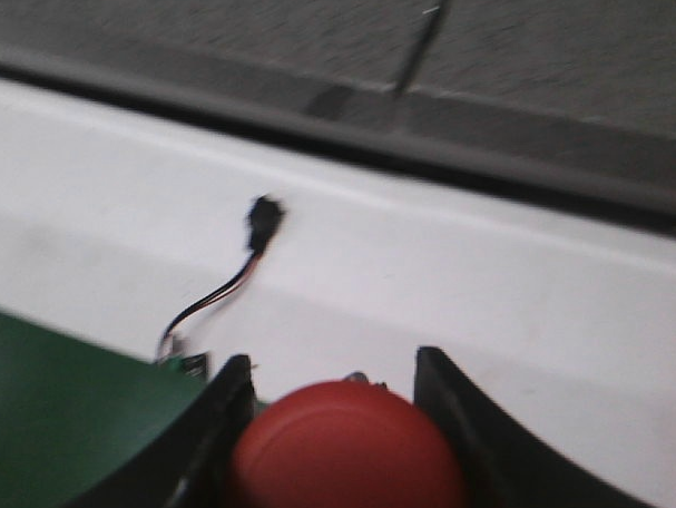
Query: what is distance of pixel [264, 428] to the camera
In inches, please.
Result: 3.4
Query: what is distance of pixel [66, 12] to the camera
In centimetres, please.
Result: 36.3
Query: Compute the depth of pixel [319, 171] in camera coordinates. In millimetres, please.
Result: 394
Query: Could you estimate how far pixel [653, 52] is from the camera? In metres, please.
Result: 0.283
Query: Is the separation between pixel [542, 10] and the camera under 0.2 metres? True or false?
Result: False.
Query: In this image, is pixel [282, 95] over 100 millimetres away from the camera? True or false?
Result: True.
